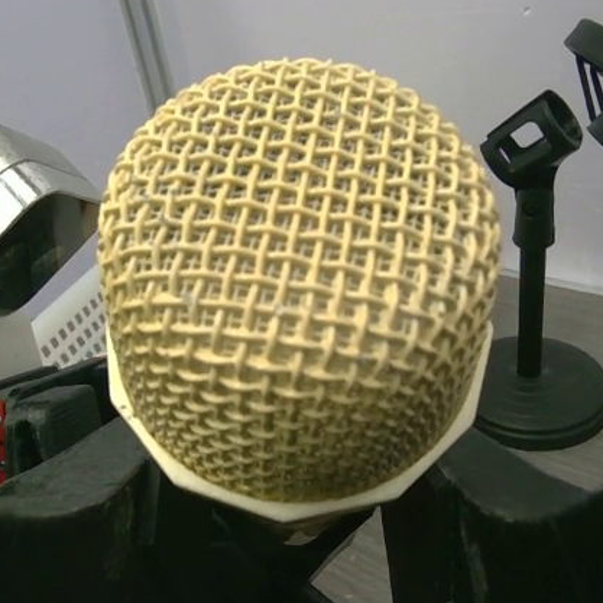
The cream microphone near column 298, row 226 and the round-base stand near column 541, row 414 are 38.9 centimeters apart.
A gripper closing on the cream microphone needs an opening of about 4.6 centimeters.
Between the round-base stand and the cream microphone, the object deeper in the scene is the round-base stand.
